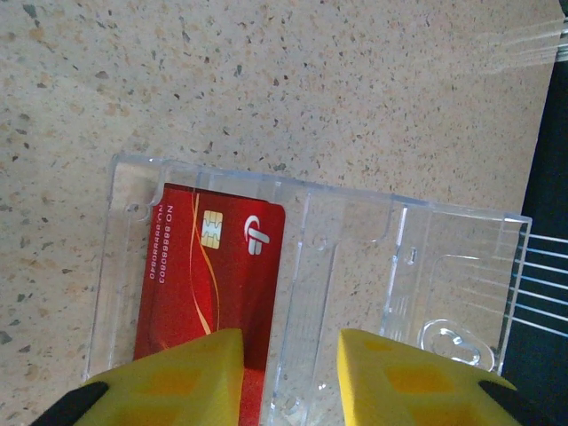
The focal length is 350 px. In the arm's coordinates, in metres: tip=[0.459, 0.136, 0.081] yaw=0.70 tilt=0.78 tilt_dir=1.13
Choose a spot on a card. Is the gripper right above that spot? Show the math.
Card: at (212, 275)
Spot straight below the gripper: (182, 282)
Gap right in the picture ≈ -0.010 m (measured parallel to the ground, though from here the point appears right of the landing spot)
Gap up in the picture ≈ 0.016 m
Picture right, in the arm's axes = (cos(yaw), sin(yaw)) = (cos(0.70), sin(0.70)) = (0.765, 0.644)
Picture up, in the arm's axes = (-sin(yaw), cos(yaw)) = (-0.644, 0.765)
Move = gap right × picture right + gap up × picture up = -0.010 × (0.765, 0.644) + 0.016 × (-0.644, 0.765) = (-0.018, 0.006) m
New position = tip + move = (0.459, 0.136) + (-0.018, 0.006) = (0.441, 0.142) m
Length of the move = √((-0.018)² + 0.006²) = 0.019 m
Lined up (within 0.02 m)? 0.019 < 0.02, so yes
